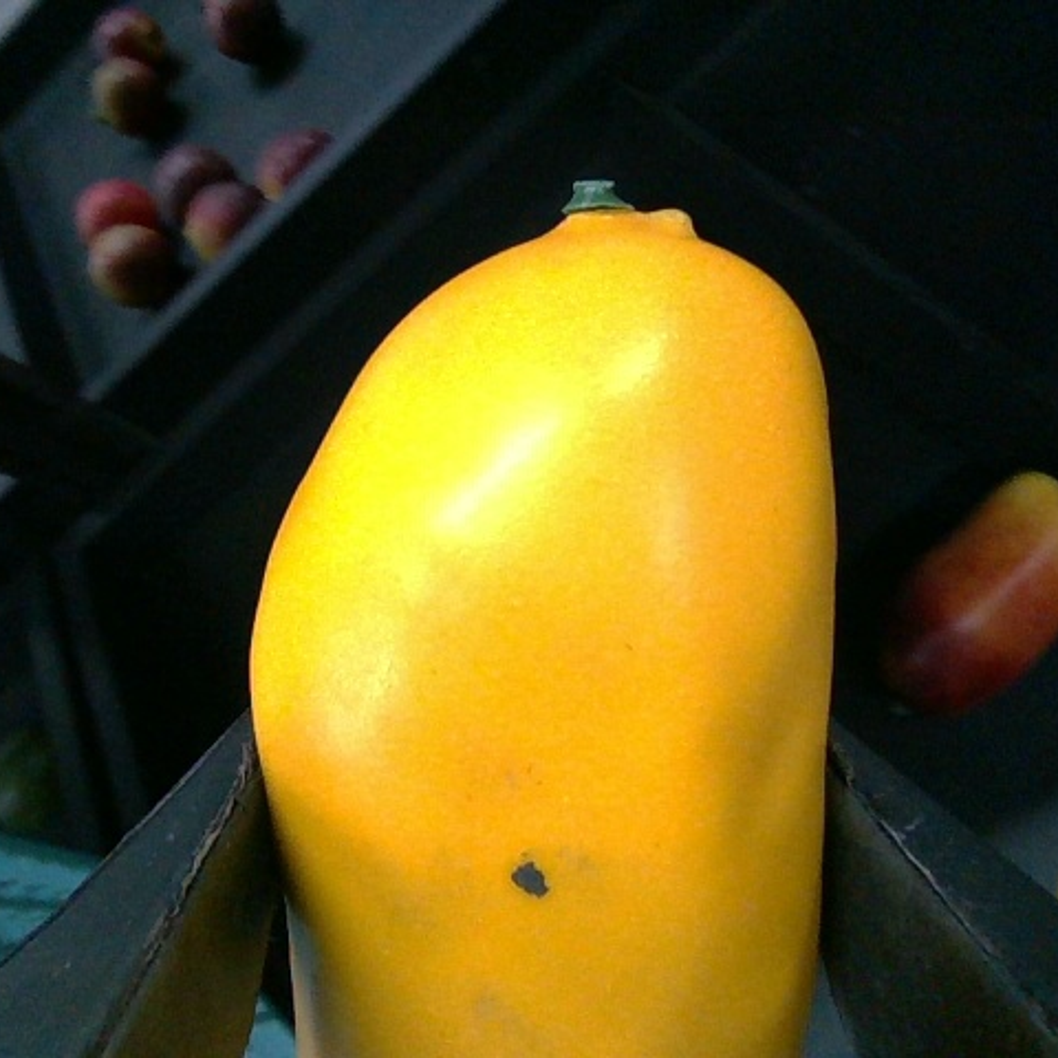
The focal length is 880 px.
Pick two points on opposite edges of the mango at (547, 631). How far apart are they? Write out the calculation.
Real size ≈ 5.4 cm
Opposite edges: (254, 631), (832, 631)
Size in the image = 832 − 254 = 578 px
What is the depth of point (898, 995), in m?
0.075
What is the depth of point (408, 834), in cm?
7.3
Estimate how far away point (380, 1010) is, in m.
0.079
